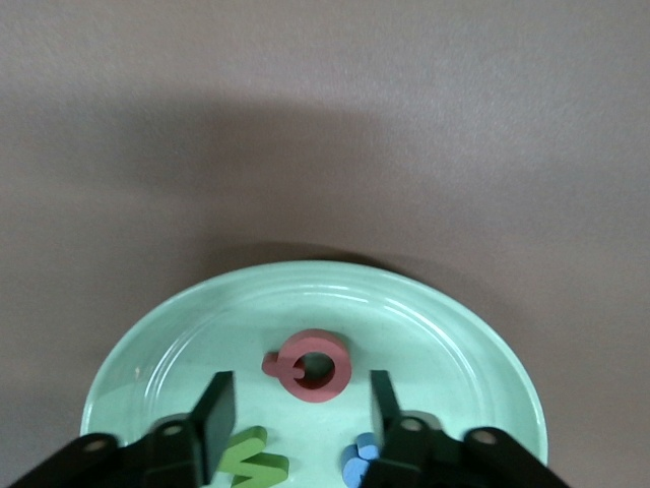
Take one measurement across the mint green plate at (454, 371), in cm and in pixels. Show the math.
Actual span ~ 16.8 cm
Opposite edges: (98, 374), (526, 374)
Span in the image = 526 - 98 = 428 px
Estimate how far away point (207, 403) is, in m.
0.130
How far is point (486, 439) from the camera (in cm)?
10.3
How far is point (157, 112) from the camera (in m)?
0.151
